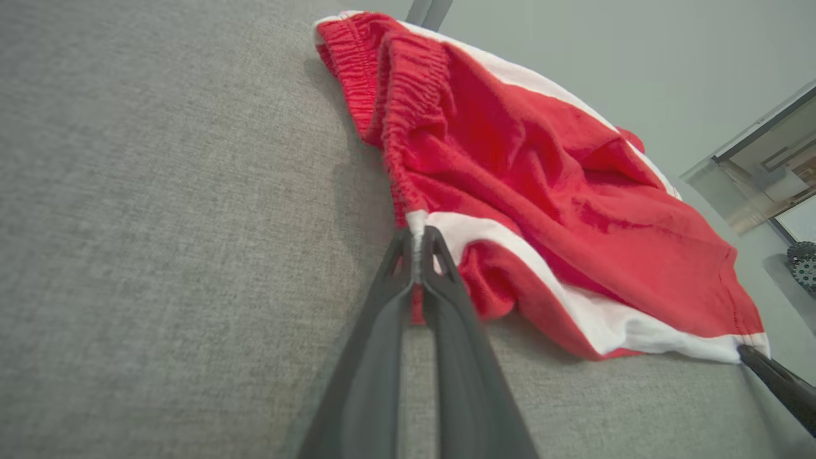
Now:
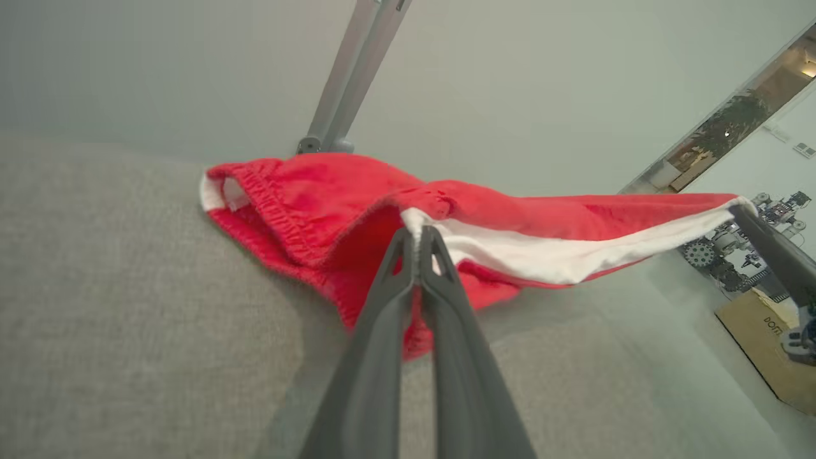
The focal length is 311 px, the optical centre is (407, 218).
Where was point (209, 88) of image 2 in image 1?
out of view
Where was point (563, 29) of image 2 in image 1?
out of view
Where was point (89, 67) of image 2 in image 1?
out of view
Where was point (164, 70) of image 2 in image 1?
out of view
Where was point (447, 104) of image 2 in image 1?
out of view
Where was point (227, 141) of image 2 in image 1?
out of view
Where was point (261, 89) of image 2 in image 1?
out of view
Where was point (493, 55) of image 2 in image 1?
out of view
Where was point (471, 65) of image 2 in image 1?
out of view
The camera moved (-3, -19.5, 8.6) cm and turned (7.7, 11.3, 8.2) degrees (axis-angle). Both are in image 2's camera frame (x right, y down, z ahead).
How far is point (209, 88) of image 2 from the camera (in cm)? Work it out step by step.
Match in image 1: out of view, so can't triangulate
Depth ≈ 39.6 cm
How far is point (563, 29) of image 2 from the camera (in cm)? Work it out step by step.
Match in image 1: out of view, so can't triangulate
Depth ≈ 48.7 cm
